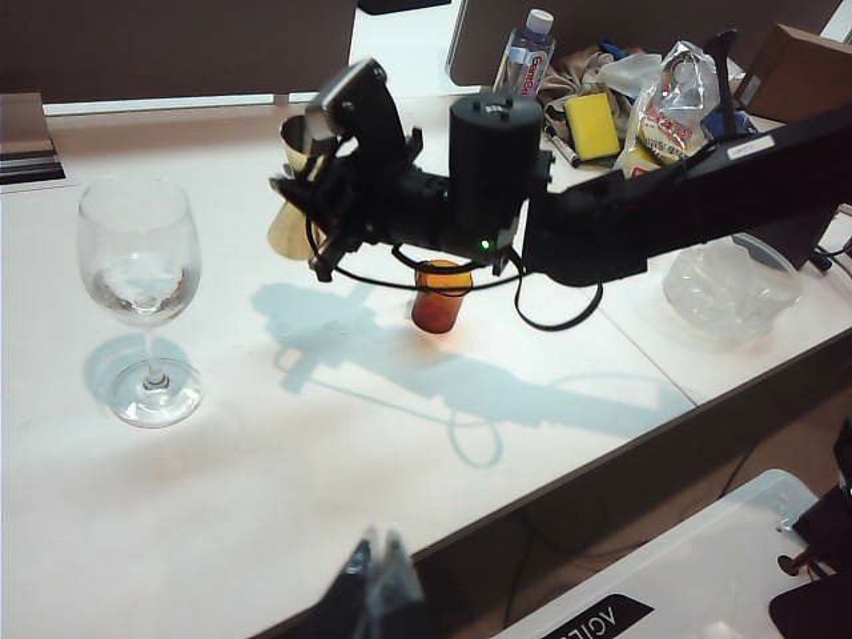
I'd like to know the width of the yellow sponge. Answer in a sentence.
The real-world width of the yellow sponge is close to 72 mm.
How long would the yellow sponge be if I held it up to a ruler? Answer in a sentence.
The estimate for the length of the yellow sponge is 102 mm.
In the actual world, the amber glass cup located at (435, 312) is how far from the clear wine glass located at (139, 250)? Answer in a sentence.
The distance of the amber glass cup located at (435, 312) from the clear wine glass located at (139, 250) is about 317 mm.
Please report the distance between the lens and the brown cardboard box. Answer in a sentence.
The camera is separated from the brown cardboard box by 1343 mm.
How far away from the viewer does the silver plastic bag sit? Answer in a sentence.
Relative to the camera, the silver plastic bag sits at a depth of 976 mm.
